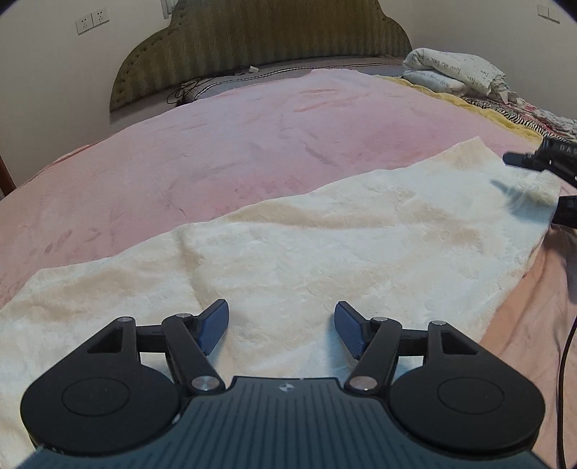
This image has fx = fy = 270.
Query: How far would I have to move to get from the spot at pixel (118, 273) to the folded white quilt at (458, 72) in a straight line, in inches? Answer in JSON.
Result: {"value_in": 44.4}
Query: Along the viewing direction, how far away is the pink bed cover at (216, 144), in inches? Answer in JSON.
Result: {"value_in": 14.6}
